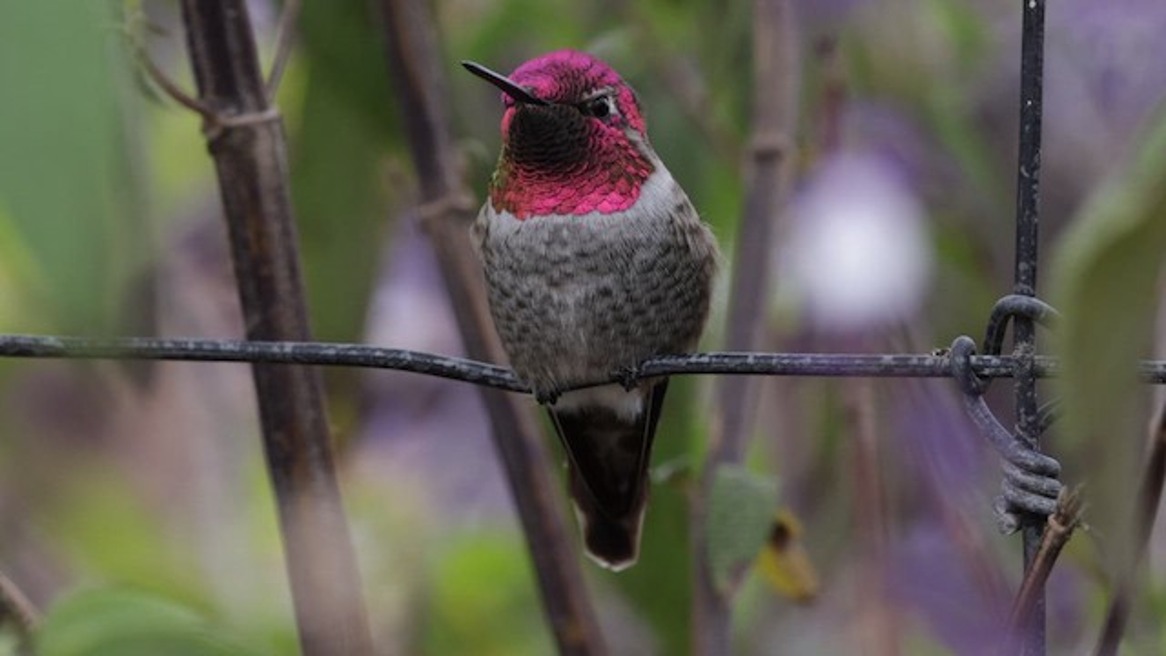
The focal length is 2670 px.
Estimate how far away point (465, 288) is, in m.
0.483
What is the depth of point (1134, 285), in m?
0.273
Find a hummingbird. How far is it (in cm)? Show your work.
Pixel: (591, 277)
Edge pixels: (565, 51), (627, 565)
Apparent size = √((627 - 565)² + (565 - 51)²) = 518 px
Physical size ≈ 9.1 cm
Depth = focal length · physical size / apparent size = 2670 · 9.1 / 518 = 46.9 cm
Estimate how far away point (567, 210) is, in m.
0.469
